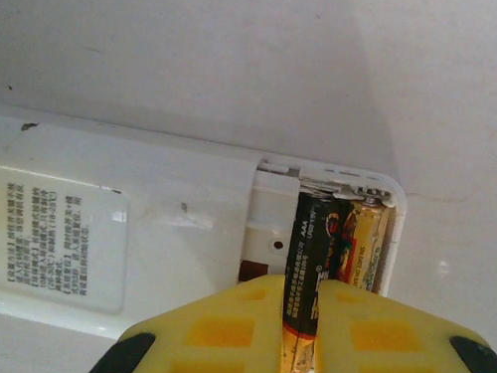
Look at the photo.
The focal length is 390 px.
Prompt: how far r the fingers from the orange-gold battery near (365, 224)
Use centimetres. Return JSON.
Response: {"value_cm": 2.3}

